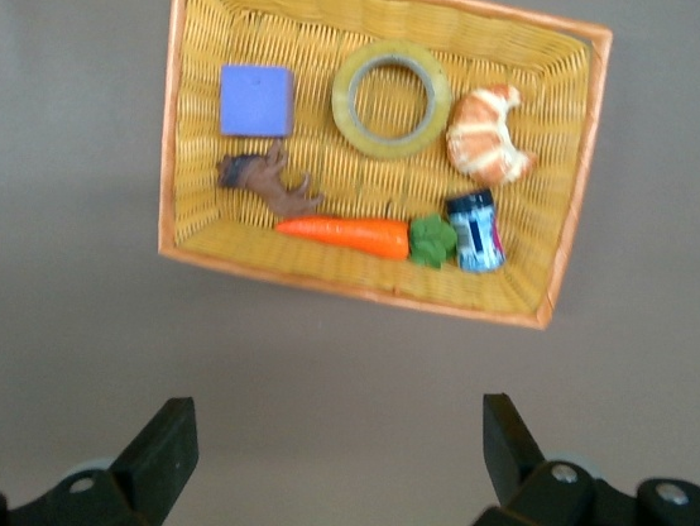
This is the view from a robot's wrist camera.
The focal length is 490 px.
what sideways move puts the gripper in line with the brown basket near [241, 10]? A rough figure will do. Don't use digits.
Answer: left: eleven centimetres
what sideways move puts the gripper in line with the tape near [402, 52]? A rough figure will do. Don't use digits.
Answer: right: four centimetres
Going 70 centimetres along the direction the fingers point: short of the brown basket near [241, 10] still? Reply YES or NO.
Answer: NO
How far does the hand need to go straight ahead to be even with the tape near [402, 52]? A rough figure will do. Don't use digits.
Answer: thirty-one centimetres
